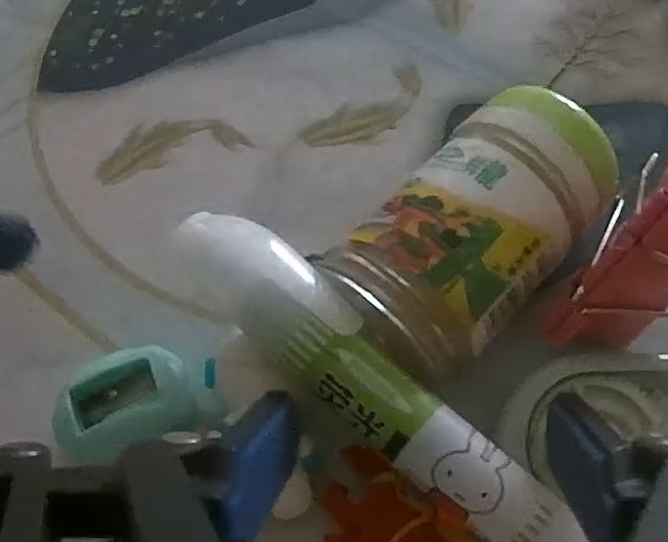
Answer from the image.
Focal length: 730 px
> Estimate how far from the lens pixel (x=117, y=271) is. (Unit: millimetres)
212
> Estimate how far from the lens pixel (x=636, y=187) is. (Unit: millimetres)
217
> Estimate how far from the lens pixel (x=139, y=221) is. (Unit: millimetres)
220
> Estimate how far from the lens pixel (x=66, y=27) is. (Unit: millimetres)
266
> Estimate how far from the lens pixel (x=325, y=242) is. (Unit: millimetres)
213
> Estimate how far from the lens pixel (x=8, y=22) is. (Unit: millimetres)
271
